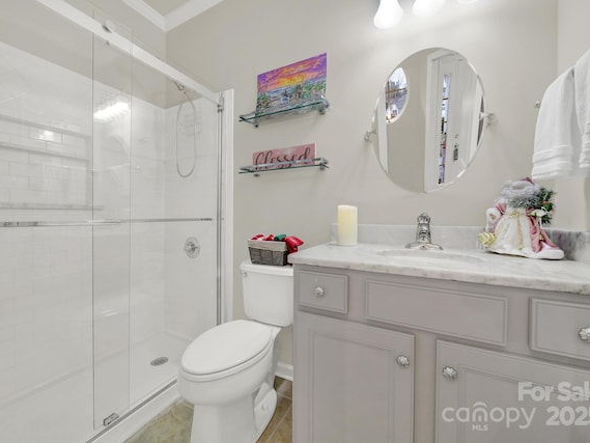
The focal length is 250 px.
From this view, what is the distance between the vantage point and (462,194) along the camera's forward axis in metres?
1.17

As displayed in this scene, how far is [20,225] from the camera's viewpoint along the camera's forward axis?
1.30 metres

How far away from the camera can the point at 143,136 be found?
1.84 metres

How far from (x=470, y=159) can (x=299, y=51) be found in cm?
117

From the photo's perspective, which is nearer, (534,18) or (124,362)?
(534,18)

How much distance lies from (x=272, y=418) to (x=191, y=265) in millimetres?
1157

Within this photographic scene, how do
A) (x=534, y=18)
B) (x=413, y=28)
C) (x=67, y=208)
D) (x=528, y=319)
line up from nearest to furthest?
(x=528, y=319), (x=534, y=18), (x=413, y=28), (x=67, y=208)

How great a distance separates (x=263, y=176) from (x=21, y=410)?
175cm

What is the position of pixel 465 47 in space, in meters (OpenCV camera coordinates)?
(0.80, -0.82, 1.16)

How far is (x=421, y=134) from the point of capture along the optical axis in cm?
127

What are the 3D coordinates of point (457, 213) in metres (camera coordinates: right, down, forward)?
(0.78, -0.04, 1.18)

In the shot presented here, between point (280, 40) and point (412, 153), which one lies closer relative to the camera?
point (412, 153)

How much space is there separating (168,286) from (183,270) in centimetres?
19

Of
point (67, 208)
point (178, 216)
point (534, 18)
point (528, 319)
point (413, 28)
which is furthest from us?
point (178, 216)

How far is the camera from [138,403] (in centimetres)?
127

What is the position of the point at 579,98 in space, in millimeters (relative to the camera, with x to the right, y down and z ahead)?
(814, -353, 709)

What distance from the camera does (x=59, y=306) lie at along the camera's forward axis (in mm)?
1430

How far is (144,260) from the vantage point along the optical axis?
1.84 m

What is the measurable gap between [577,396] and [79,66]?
2.62 m

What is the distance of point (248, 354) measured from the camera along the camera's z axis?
1036 mm

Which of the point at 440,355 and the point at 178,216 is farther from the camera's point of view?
the point at 178,216

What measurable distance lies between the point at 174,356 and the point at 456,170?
2101 millimetres

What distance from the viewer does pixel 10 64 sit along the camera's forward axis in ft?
4.21
